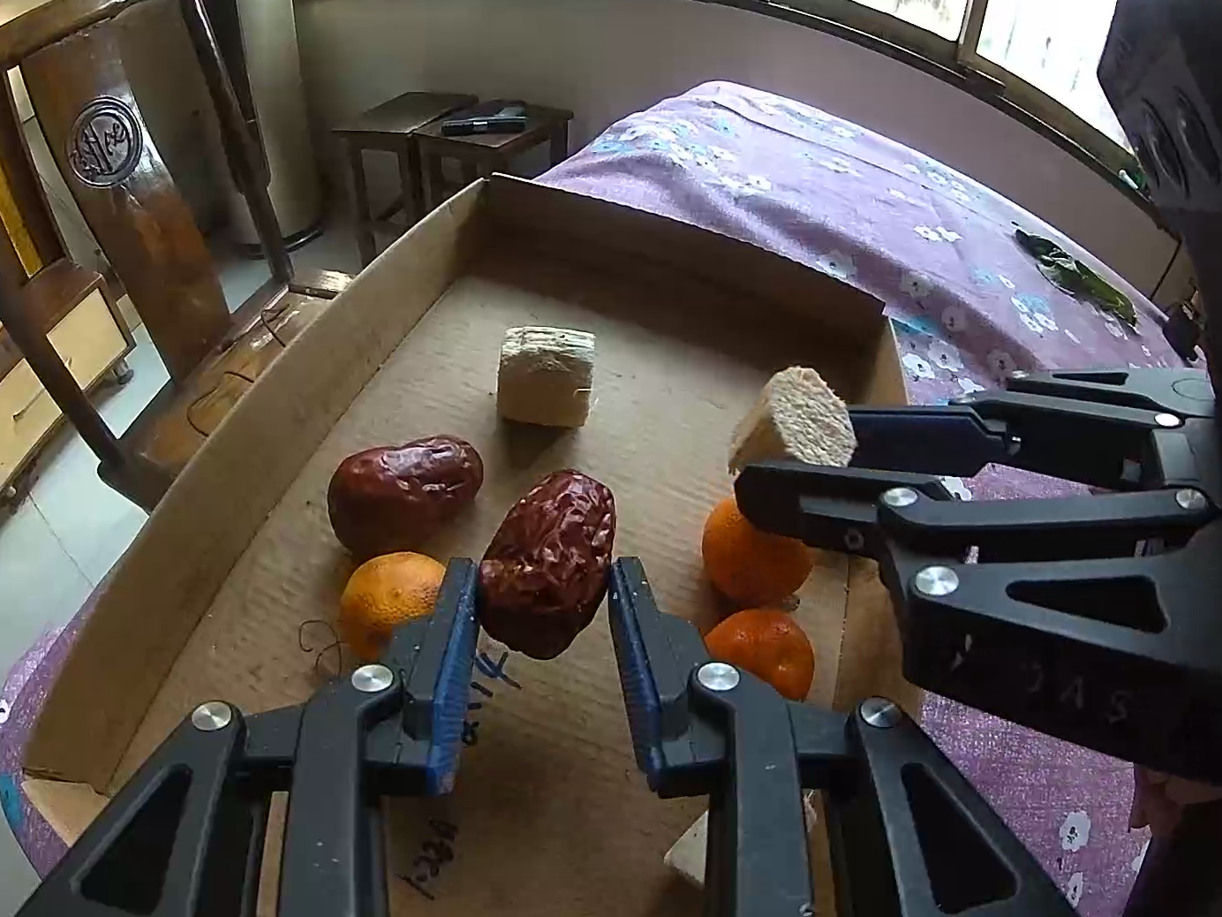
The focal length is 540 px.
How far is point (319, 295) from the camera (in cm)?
68.1
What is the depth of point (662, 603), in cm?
15.5
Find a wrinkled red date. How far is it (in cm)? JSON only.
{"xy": [549, 561], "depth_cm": 10.8}
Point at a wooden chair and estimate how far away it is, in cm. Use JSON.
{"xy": [132, 190], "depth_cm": 42.3}
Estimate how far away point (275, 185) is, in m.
1.478
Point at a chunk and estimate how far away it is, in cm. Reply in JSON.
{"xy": [795, 424], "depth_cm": 12.7}
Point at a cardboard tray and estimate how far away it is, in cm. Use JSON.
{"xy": [265, 446], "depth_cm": 15.7}
